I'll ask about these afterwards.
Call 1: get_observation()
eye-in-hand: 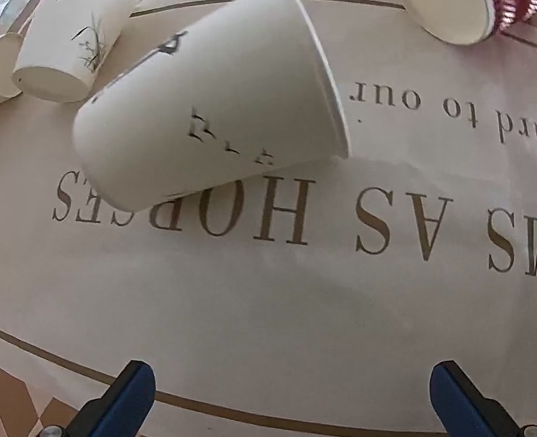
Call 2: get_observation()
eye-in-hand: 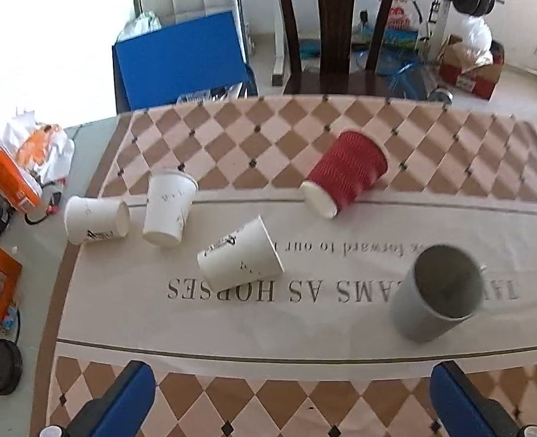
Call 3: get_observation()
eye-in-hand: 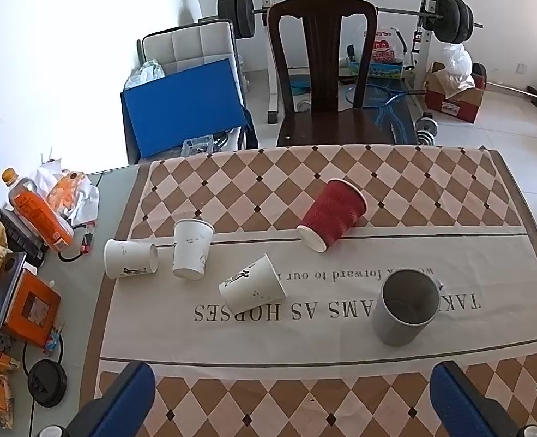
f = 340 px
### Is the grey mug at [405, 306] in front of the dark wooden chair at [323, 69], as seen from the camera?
Yes.

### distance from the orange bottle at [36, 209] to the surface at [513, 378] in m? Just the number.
0.924

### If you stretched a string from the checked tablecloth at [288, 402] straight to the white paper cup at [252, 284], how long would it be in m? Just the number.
0.182

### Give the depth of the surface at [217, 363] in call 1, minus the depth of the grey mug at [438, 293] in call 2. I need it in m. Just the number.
-0.223

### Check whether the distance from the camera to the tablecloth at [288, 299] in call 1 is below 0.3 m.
Yes.

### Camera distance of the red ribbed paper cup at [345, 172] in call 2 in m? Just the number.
0.424

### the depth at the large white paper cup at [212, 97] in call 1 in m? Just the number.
0.091

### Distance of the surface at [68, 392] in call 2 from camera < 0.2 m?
No.

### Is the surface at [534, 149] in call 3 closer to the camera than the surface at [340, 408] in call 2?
No.

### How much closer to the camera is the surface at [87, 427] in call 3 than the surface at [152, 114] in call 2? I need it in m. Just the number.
0.581

